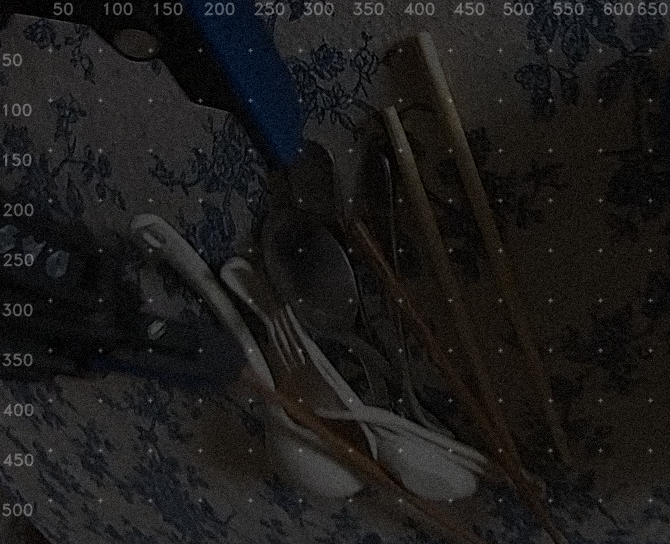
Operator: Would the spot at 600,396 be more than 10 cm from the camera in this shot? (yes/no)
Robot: Yes.
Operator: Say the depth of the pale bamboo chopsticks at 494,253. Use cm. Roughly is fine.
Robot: 20 cm.
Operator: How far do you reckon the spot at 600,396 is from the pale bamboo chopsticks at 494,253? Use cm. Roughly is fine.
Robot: 8 cm.
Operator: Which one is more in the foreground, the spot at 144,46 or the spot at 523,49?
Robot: The spot at 144,46.
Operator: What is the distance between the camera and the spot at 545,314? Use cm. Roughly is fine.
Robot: 21 cm.
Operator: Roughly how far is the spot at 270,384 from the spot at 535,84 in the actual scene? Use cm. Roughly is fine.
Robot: 16 cm.
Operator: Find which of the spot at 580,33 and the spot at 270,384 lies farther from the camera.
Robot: The spot at 270,384.
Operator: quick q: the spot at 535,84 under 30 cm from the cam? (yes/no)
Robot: Yes.
